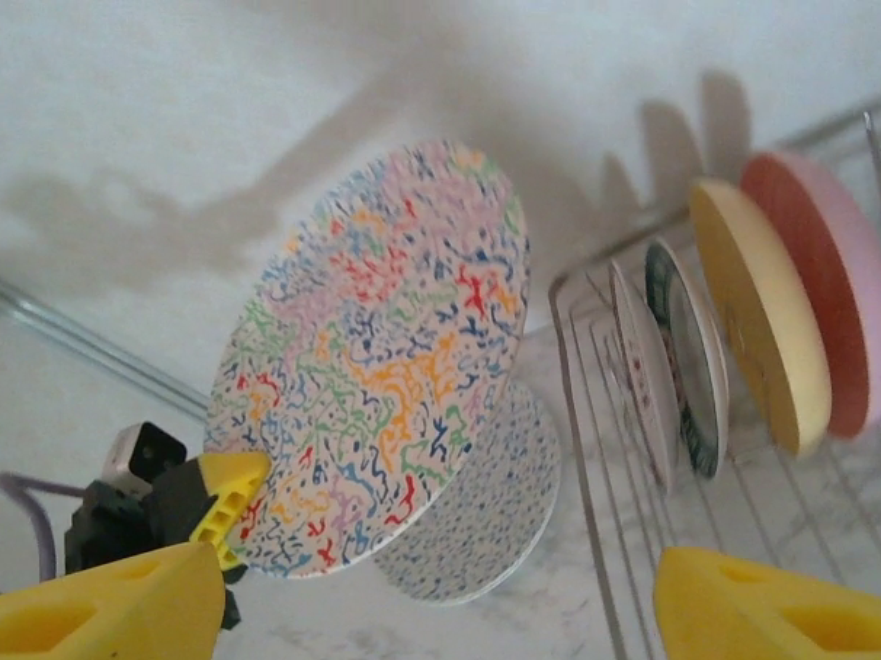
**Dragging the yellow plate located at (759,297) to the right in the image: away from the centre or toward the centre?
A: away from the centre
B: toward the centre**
A

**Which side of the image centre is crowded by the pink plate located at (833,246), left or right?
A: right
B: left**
A

